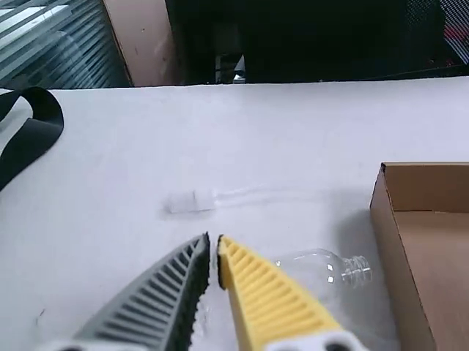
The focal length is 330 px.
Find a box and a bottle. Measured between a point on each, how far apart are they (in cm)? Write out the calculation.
Box: at (419, 208), depth ≈ 26.1 cm
Bottle: at (327, 274), depth ≈ 23.1 cm
Difference in the image plane ≈ 9.1 cm
Depth difference = 26.1 − 23.1 = 3.0 cm
Distance = √(difference in the image plane² + depth difference²) = √(9.1² + 3.0²) = 9.6 cm
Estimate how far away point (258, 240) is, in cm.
24.9
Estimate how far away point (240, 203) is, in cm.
27.2
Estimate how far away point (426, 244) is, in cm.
24.1
